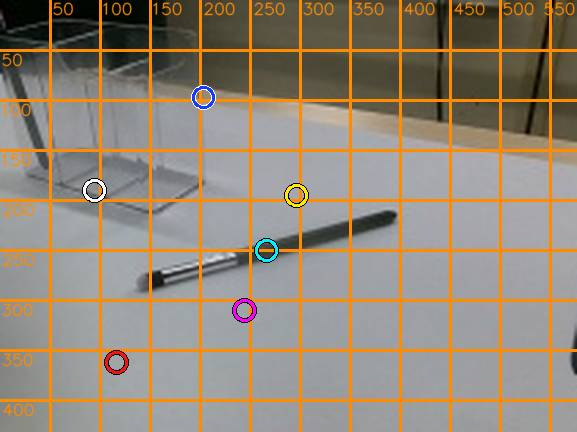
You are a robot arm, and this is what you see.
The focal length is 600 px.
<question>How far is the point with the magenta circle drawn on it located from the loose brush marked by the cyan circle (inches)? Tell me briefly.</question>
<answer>Around 1.8 in.</answer>
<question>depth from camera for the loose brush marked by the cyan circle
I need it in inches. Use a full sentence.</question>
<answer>The camera is 12.5 in from the loose brush marked by the cyan circle.</answer>
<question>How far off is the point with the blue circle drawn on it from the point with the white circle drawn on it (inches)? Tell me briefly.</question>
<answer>Around 11.3 in, point to point.</answer>
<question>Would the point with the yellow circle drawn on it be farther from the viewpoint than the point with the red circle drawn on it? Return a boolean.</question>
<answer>True</answer>
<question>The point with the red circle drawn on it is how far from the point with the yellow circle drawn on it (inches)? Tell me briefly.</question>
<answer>The distance is about 6.8 in.</answer>
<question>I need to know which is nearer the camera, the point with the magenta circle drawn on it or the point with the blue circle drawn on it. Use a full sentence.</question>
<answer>The nearer one is the point with the magenta circle drawn on it.</answer>
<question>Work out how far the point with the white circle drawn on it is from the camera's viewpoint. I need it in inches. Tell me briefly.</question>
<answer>It's about 14.8 in away.</answer>
